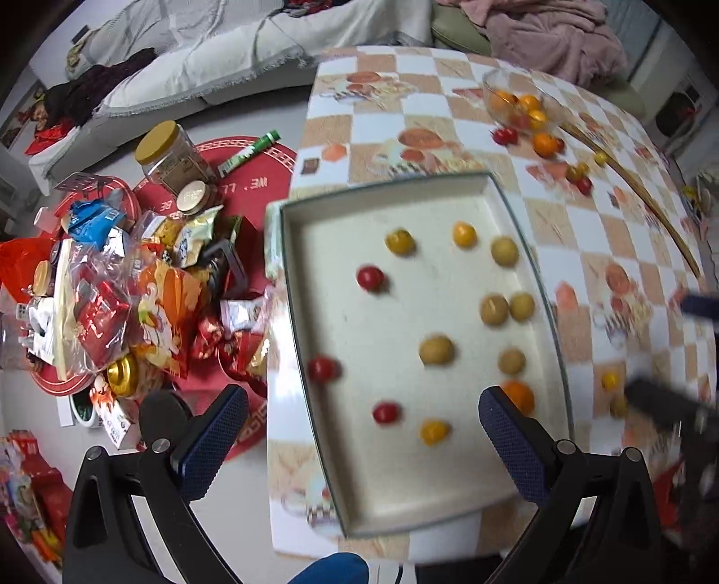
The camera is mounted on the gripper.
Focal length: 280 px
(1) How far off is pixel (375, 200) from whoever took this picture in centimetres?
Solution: 24.8 cm
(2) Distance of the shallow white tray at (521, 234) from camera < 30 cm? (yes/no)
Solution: Yes
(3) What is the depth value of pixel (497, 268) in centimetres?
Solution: 24.1 cm
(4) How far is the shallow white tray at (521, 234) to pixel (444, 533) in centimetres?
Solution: 28.4 cm
